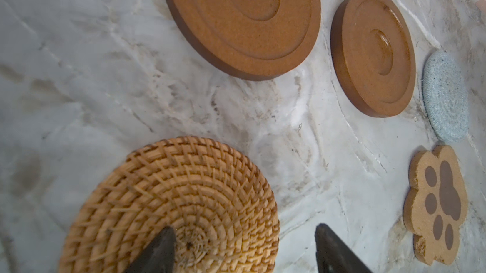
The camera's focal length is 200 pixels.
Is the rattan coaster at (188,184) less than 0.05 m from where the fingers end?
yes

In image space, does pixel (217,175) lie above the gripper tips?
yes

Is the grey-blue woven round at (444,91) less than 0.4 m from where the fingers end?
yes

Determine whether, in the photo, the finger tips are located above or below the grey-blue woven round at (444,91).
below

